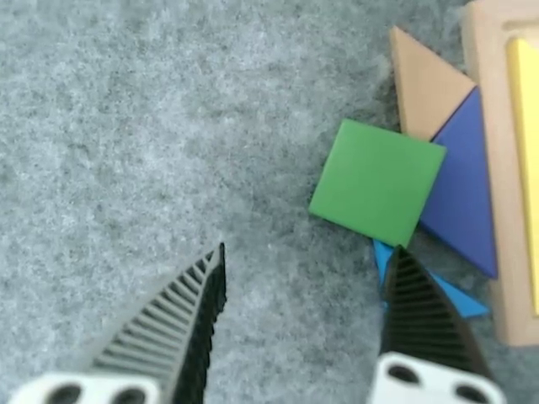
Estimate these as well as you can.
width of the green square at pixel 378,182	3.4 cm
